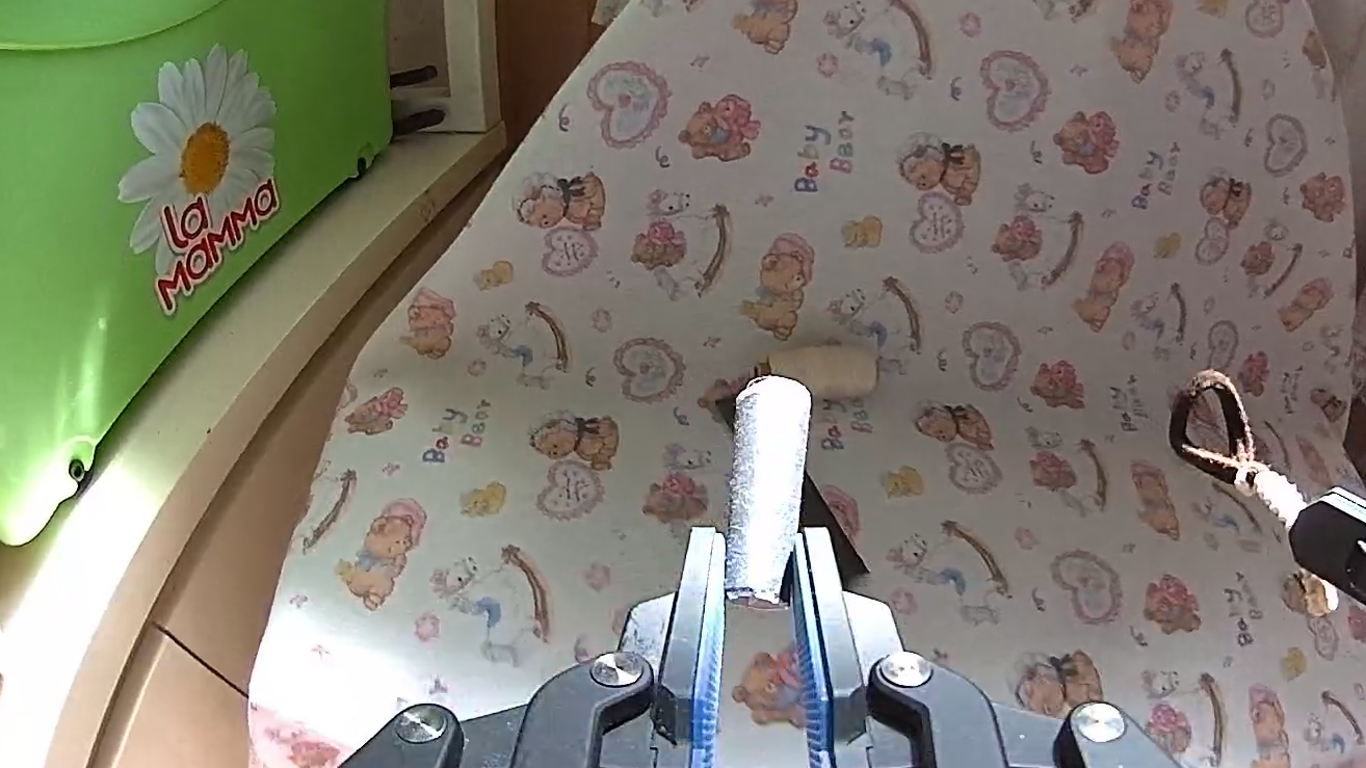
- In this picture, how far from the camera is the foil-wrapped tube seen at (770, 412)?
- about 0.139 metres
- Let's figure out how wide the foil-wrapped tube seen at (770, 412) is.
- about 0.015 metres
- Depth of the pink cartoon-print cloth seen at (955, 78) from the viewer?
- about 0.242 metres
